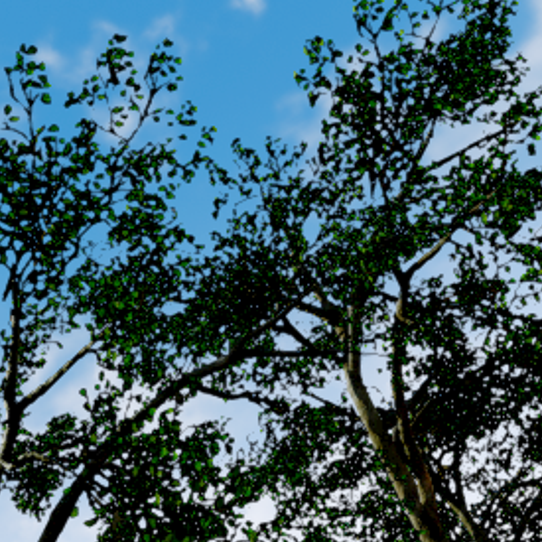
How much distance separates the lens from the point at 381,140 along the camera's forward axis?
750 inches

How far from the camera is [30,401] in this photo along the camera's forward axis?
7833 mm

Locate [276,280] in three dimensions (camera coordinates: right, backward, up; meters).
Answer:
(0.23, -29.46, -0.20)

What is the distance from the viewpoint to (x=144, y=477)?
12.6 meters

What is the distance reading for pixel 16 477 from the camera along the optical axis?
1199 cm

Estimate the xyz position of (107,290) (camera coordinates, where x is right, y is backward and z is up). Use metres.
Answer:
(-1.66, -6.41, -0.14)

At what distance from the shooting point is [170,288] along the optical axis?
270 inches

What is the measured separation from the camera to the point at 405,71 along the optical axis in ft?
60.7

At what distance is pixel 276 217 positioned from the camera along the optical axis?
83.2ft

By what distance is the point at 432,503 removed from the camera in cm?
2443

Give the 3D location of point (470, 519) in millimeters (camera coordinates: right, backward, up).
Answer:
(9582, -32571, -11638)

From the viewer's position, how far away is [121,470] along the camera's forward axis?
7.20 metres
